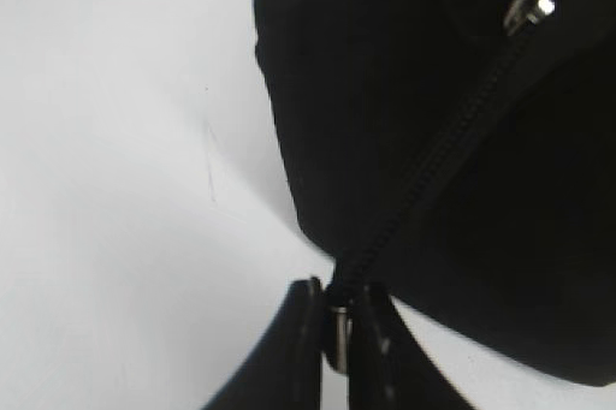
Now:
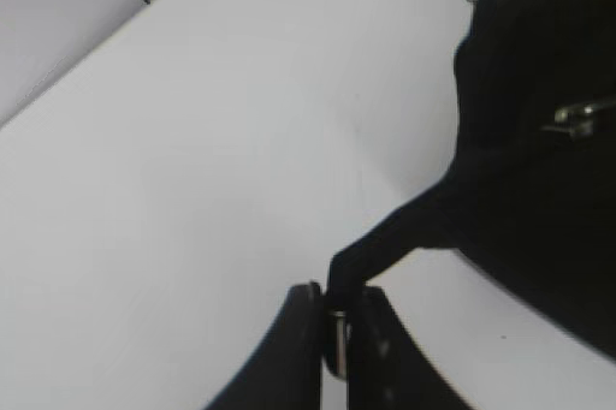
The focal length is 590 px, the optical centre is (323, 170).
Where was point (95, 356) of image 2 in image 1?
out of view
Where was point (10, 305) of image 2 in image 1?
out of view
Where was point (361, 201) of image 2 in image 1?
[222, 177]
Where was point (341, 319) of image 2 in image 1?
on the gripper
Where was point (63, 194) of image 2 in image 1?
out of view
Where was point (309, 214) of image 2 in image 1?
[167, 195]
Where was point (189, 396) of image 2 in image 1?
[42, 404]
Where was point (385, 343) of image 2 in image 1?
on the gripper
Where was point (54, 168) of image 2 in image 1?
out of view
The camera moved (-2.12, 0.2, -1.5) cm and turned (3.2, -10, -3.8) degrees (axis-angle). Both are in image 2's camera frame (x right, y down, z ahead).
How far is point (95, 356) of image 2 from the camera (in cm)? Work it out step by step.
Same point in image 1: out of view, so can't triangulate
Depth ≈ 35.6 cm
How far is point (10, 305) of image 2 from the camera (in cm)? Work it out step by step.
Same point in image 1: out of view, so can't triangulate
Depth ≈ 39.3 cm
